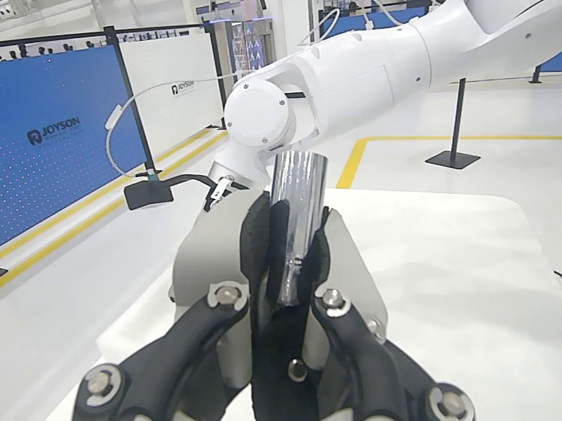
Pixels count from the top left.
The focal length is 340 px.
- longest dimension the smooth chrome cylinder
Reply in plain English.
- About 5.5 cm.
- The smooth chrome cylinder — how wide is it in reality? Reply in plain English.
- Roughly 1.6 cm.
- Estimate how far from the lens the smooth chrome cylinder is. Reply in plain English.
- That's 12.1 cm.
